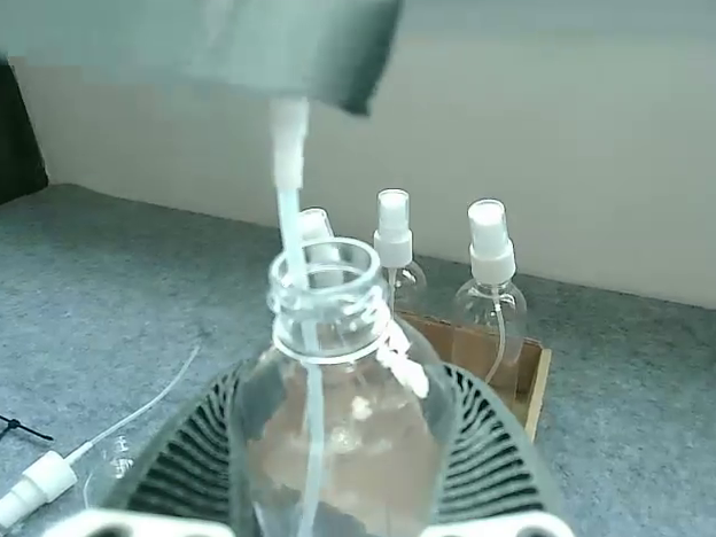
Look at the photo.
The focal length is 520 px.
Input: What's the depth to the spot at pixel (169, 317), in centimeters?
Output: I'd estimate 43.7 centimeters.
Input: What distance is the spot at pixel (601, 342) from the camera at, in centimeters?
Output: It's 39.1 centimeters away.
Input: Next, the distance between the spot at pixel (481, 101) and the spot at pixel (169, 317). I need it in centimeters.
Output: Looks like 31.8 centimeters.
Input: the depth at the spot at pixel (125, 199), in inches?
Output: The depth is 26.7 inches.
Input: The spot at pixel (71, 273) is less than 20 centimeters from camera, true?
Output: nope
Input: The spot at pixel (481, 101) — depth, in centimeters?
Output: It's about 43.4 centimeters away.
